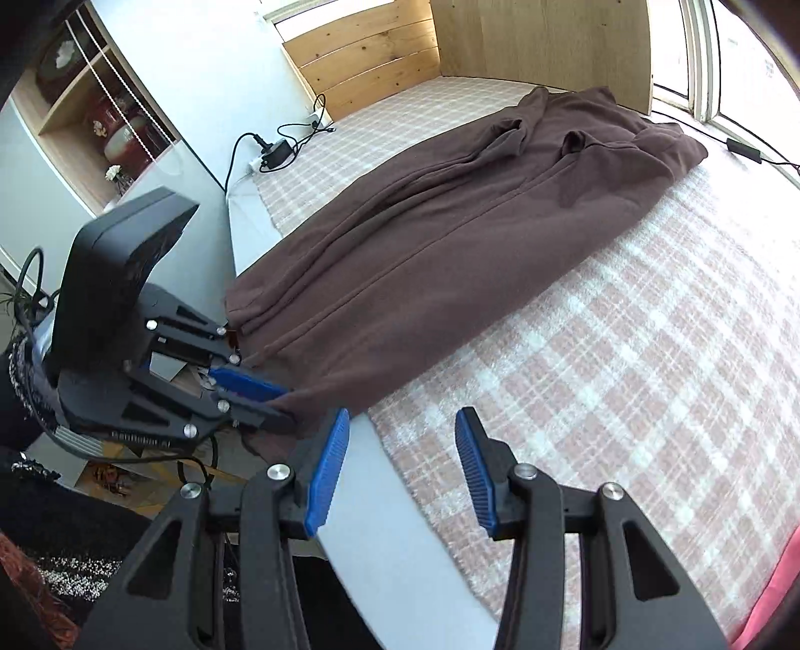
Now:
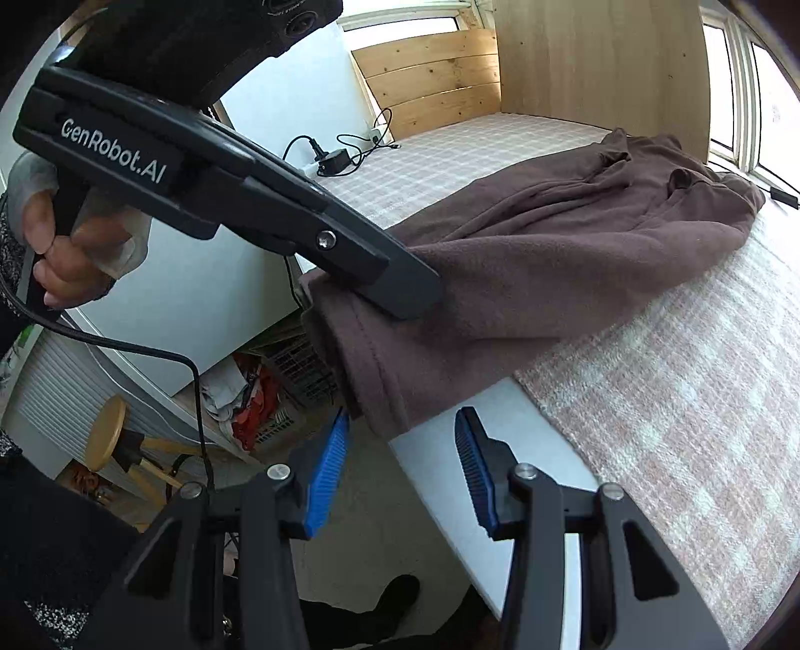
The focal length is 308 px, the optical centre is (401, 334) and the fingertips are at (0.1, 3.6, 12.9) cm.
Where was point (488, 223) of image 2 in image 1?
[354, 224]
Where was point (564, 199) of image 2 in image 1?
[432, 186]
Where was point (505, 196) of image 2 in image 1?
[371, 196]
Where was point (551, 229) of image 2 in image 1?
[410, 220]
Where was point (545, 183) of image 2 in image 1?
[415, 173]
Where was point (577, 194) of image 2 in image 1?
[446, 178]
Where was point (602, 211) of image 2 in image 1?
[473, 191]
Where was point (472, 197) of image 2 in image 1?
[345, 201]
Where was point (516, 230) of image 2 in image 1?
[378, 227]
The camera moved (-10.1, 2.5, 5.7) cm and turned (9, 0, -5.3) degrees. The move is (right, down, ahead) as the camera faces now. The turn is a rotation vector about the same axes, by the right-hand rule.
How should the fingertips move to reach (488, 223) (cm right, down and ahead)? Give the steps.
In image 1: (354, 224)
Lens distortion: too large to triangulate
Depth ≈ 21.2 cm
Right of the camera ≈ 6.5 cm
Down from the camera ≈ -8.3 cm
Offset = (right, down, depth) − fingertips = (6.5, -8.3, 21.2) − (0.1, 3.6, 12.9) = (6.4, -11.9, 8.3) cm
Between the fingers? no
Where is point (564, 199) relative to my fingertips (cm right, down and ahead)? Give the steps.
In image 1: (432, 186)
Lens distortion: too large to triangulate
Depth ≈ 21.8 cm
Right of the camera ≈ 13.9 cm
Down from the camera ≈ -11.6 cm
Offset = (right, down, depth) − fingertips = (13.9, -11.6, 21.8) − (0.1, 3.6, 12.9) = (13.8, -15.2, 8.9) cm
Between the fingers? no
